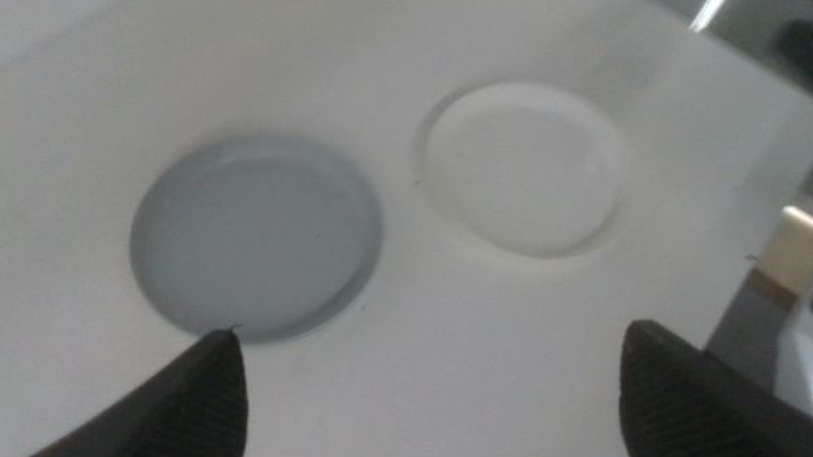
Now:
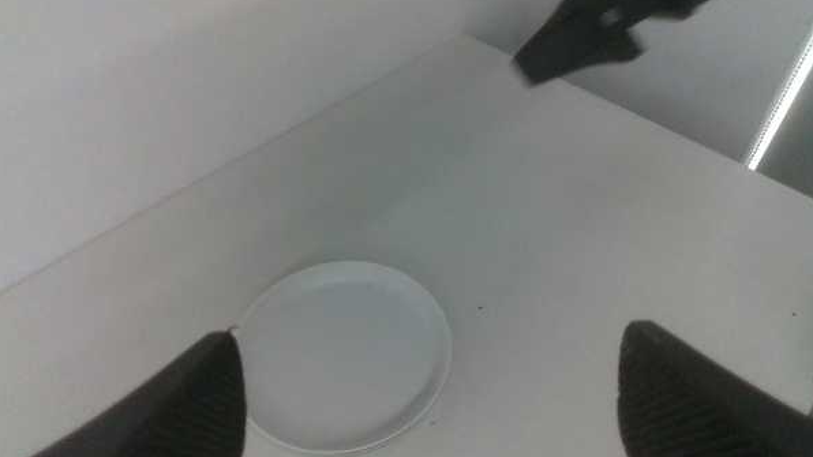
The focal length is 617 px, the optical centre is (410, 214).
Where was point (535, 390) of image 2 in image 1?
[475, 271]
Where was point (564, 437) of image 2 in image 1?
[503, 317]
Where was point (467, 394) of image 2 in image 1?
[403, 276]
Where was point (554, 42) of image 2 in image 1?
moved
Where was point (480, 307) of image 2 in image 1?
[417, 183]
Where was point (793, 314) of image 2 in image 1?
[731, 190]
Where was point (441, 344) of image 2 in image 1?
[375, 223]
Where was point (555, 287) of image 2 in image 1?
[497, 161]
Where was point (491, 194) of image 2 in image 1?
[429, 56]
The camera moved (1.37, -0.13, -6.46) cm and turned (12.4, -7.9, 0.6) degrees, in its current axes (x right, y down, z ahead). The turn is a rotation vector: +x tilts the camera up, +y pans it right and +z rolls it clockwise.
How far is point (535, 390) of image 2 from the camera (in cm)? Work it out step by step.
In image 1: (475, 271)
Lens distortion: small
With the camera's turn undone = (475, 271) rotated by (-12.4, 7.9, -0.6) degrees = (570, 413)
Parallax in x = 570 - 535 = 35 px
Pixels from centre = 570 - 410 = 160 px
Depth = (focal length × move right - pixels from centre × move ahead) / parallax = (617 × 1.37 - 160 × (-6.46)) / 35 = (845.29 - (-1033.6)) / 35 = 1878.89 / 35 = 53.7 cm
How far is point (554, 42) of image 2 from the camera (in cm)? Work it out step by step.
In image 1: it moved, so can't triangulate
Depth by eye ≈ 32.8 cm
